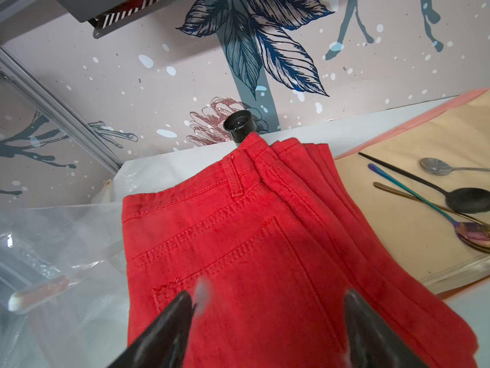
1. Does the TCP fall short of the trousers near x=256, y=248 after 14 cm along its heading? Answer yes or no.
No.
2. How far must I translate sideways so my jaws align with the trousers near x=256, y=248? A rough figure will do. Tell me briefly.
Looks like 1 cm to the left.
